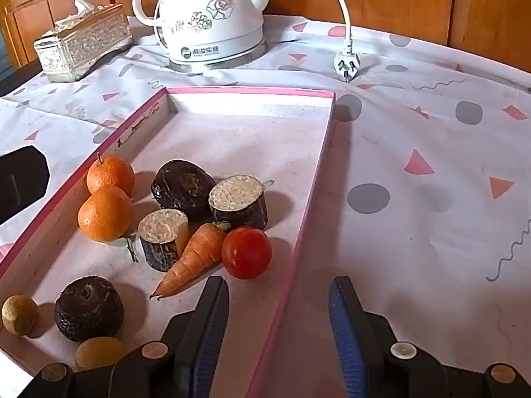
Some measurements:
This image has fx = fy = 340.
The real width of the red tomato is roughly 28 millimeters.
In the real scene, the silver tissue box seen at x=81, y=43 and the carrot seen at x=192, y=259 are separated by 525 millimeters, point to point.
Between the white floral electric kettle and the red tomato, the one closer to the camera is the red tomato.
distance from the red tomato seen at x=245, y=252 to the white floral electric kettle seen at x=213, y=9 is roughly 347 millimeters
Measured from the camera, the silver tissue box is 497 millimeters away.
The depth of the carrot is 192 millimeters.
